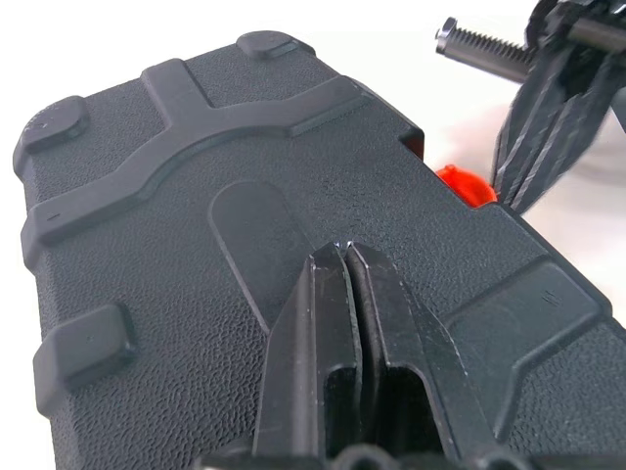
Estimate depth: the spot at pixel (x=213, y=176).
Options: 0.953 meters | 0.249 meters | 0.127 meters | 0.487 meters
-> 0.127 meters
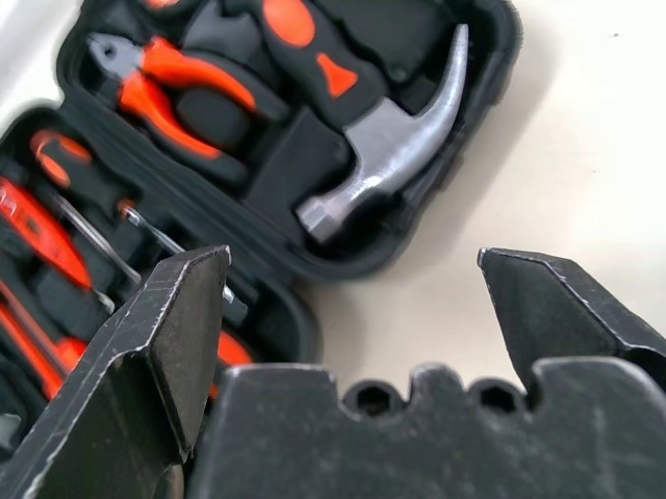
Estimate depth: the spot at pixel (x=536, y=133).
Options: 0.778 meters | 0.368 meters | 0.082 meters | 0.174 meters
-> 0.174 meters
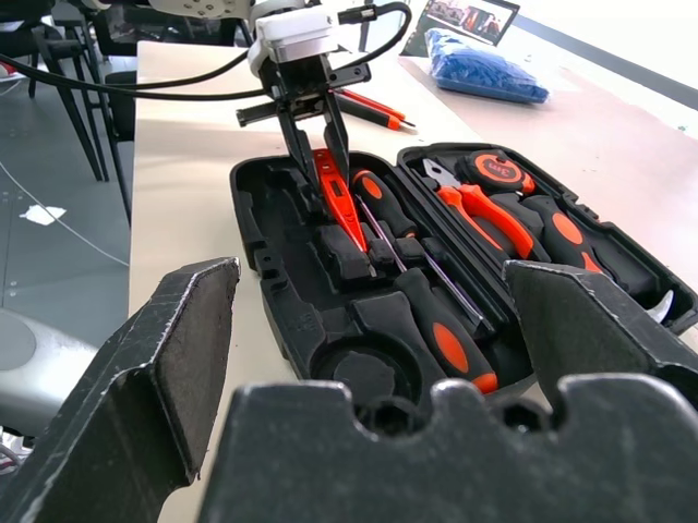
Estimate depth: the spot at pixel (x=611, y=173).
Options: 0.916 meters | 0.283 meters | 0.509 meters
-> 0.509 meters
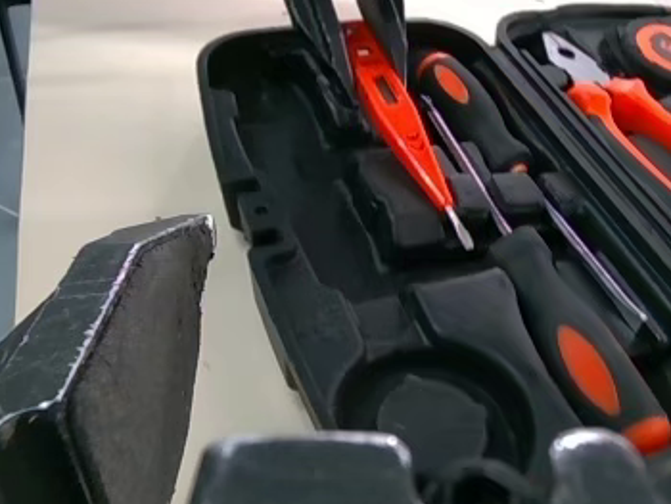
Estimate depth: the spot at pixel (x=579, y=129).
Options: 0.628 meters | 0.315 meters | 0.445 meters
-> 0.315 meters
